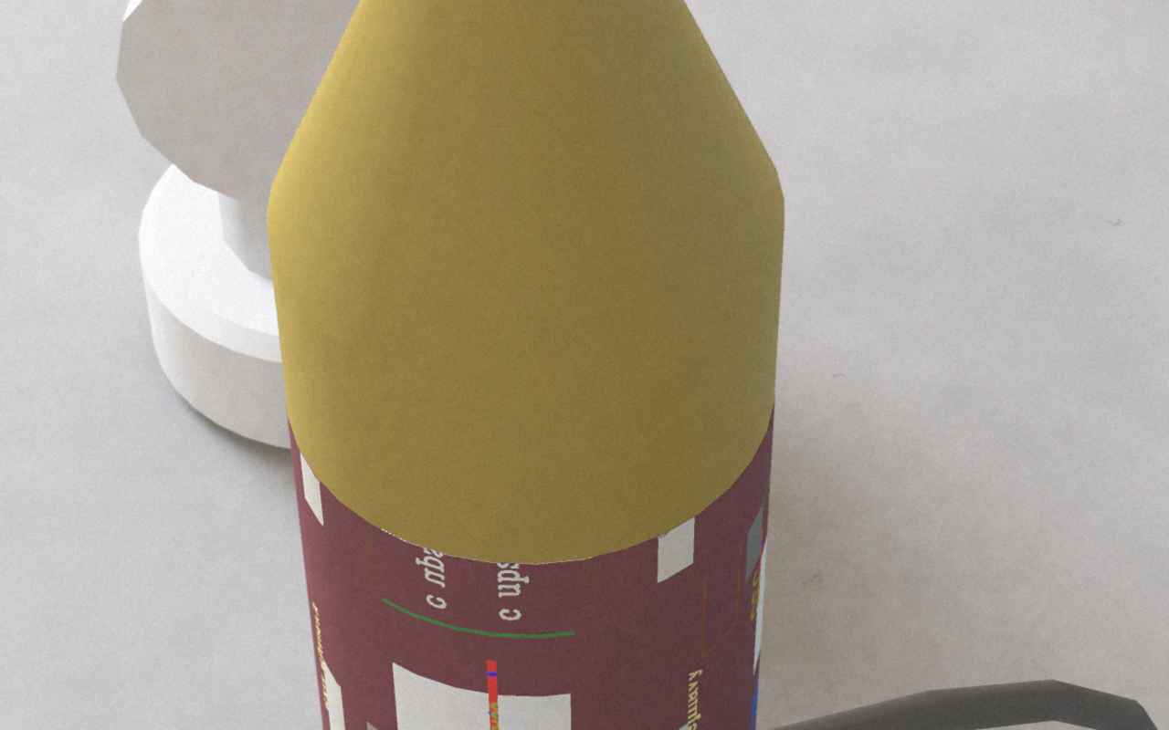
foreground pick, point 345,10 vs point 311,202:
Point 311,202.
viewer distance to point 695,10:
0.757 meters.
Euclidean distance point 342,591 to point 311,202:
0.072 meters.
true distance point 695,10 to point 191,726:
0.256 meters.
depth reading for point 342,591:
0.453 meters.
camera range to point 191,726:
0.595 meters.
